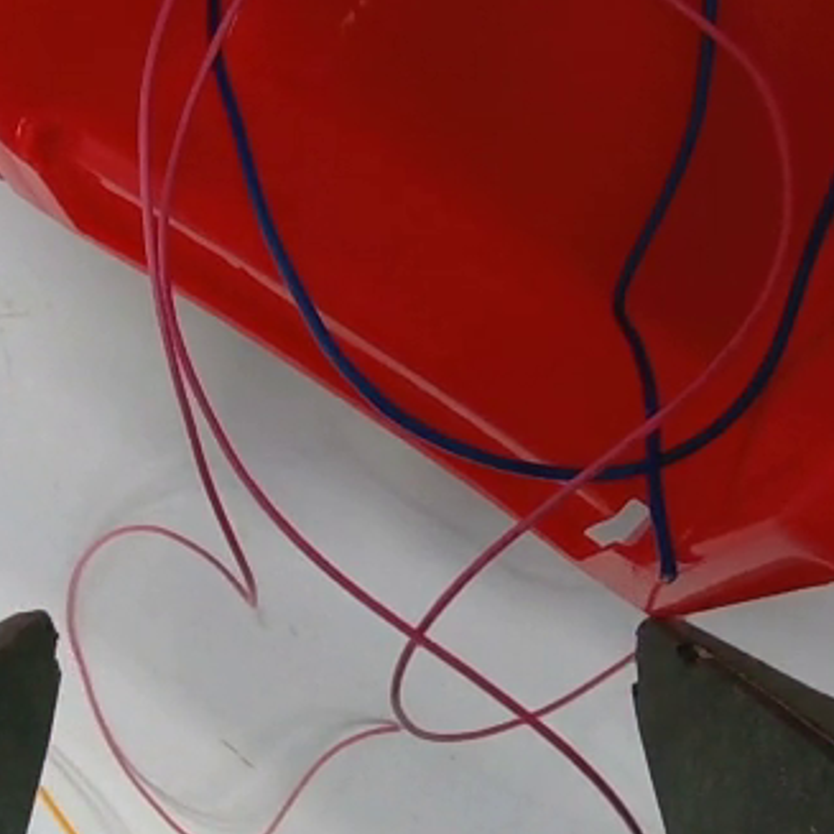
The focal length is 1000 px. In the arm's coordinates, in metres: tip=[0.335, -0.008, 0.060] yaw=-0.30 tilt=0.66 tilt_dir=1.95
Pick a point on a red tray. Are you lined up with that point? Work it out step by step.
Red tray: pixel (468, 98)
Where the gripper would land if lowered vertically: (455, 531)
Gap right in the picture ≈ 0.003 m
Gap up in the picture ≈ 0.075 m
Picture right, in the arm's axes = (cos(yaw), sin(yaw)) = (cos(-0.30), sin(-0.30)) = (0.955, -0.296)
Picture up, in the arm's axes = (-sin(yaw), cos(yaw)) = (0.296, 0.955)
Move = gap right · picture right + gap up · picture up = 0.003 · (0.955, -0.296) + 0.075 · (0.296, 0.955) = (0.025, 0.071) m
Target = tip + move = (0.335, -0.008) + (0.025, 0.071) = (0.360, 0.063) m
Length of the move = √(0.025² + 0.071²) = 0.075 m
Lined up (within 0.02 m)? 0.075 ≥ 0.02, so no
